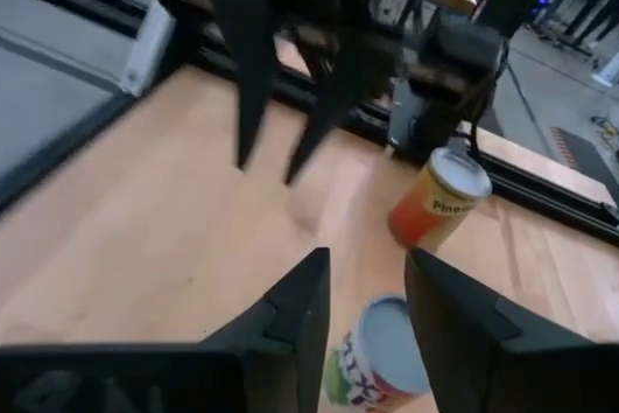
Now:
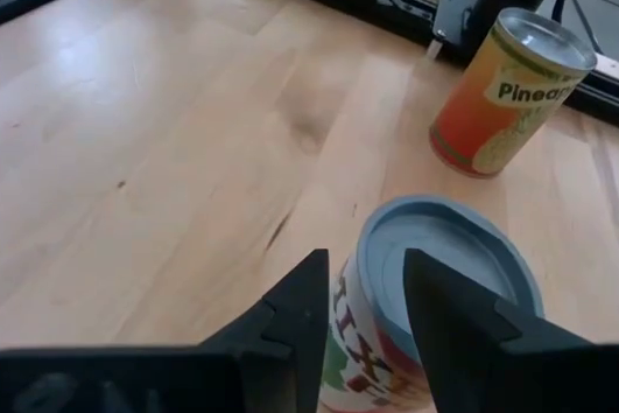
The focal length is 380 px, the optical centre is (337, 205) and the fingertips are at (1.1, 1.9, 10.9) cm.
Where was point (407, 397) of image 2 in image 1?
[385, 404]
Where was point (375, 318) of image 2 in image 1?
[371, 365]
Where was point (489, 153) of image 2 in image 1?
[427, 240]
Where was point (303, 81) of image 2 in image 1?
[297, 185]
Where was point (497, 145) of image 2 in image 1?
[432, 235]
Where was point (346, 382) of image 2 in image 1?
[350, 399]
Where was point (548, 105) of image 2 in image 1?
[463, 214]
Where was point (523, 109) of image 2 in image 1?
[448, 216]
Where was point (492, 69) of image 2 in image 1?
[427, 191]
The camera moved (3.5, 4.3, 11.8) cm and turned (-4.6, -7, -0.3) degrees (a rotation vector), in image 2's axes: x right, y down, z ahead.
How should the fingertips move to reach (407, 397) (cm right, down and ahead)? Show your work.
Same point in image 1: (385, 404)
Lens distortion: small
With the camera's turn undone = (385, 404) rotated by (4.6, 7, 0.3) degrees = (429, 371)
Shift in y = 371 - 397 = -26 px
Pixels from centre = 371 - 205 = 166 px
Depth = (focal length × move down - pixels from centre × move ahead) / shift = (380 × 4.3 - 166 × 11.8) / (-26) = (1634 - 1958.8) / (-26) = -324.8 / (-26) = 12.5 cm
Right of the camera = (x - centre x) × depth / focal length = (407 - 337) × 12.5 / 380 = 2.3 cm
Down from the camera = (y - centre y) × depth / focal length = (397 - 205) × 12.5 / 380 = 6.3 cm
From the fingertips = (right, down, depth) - fingertips = (2.3, 6.3, 12.5) - (1.1, 1.9, 10.9) = (1.2, 4.4, 1.6) cm
Between the fingers? no
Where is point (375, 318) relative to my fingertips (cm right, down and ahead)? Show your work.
Same point in image 1: (371, 365)
Lens distortion: small
With the camera's turn undone = (371, 365) rotated by (4.6, 7, 0.3) degrees = (416, 333)
Shift in x = 416 - 375 = 41 px
Pixels from centre = 416 - 337 = 79 px
Depth = (focal length × move right - pixels from centre × move ahead) / shift = (380 × 3.5 - 79 × 11.8) / 41 = (1330 - 932.2) / 41 = 397.8 / 41 = 9.7 cm
Right of the camera = (x - centre x) × depth / focal length = (375 - 337) × 9.7 / 380 = 1.0 cm
Down from the camera = (y - centre y) × depth / focal length = (318 - 205) × 9.7 / 380 = 2.9 cm
From the fingertips = (right, down, depth) - fingertips = (1.0, 2.9, 9.7) - (1.1, 1.9, 10.9) = (-0.1, 1.0, -1.2) cm
Between the fingers? yes
